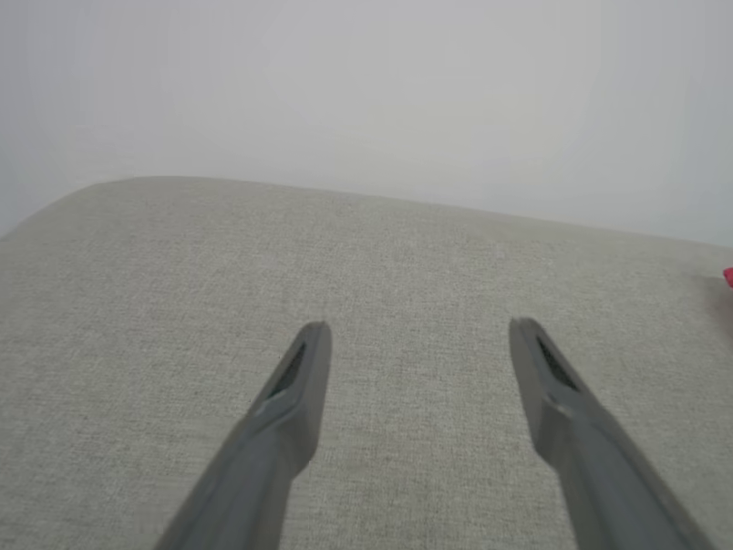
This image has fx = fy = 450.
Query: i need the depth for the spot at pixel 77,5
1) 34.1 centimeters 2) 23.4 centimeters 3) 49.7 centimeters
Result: 3
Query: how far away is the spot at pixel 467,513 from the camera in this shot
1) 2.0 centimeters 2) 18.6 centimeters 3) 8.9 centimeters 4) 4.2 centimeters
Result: 2
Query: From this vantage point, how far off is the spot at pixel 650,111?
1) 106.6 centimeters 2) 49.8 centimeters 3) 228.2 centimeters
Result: 2
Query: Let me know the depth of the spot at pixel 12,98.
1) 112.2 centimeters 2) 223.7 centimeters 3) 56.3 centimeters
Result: 3
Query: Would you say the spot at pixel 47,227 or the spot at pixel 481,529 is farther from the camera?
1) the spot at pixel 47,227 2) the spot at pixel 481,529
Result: 1
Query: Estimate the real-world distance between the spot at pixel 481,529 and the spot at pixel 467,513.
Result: 0.8 centimeters
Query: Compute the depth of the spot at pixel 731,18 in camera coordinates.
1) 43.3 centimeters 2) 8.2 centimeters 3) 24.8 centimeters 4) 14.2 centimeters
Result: 1
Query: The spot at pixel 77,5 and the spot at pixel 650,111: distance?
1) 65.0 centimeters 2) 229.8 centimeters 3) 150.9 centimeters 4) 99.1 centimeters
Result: 1
